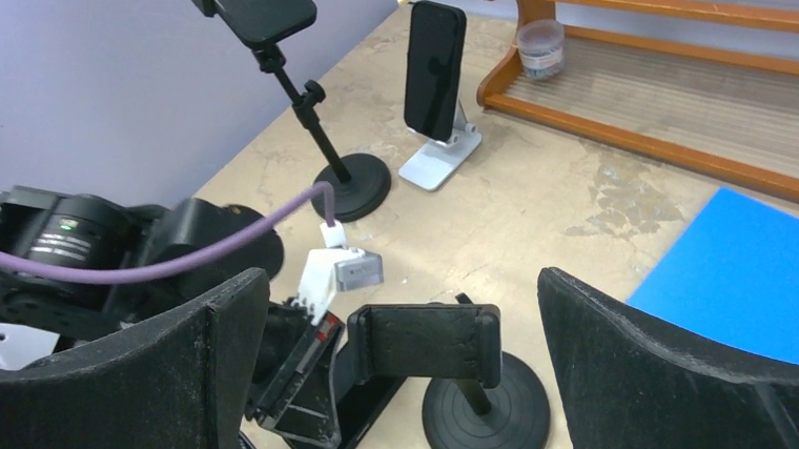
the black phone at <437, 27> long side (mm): 148
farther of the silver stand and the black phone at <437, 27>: silver stand
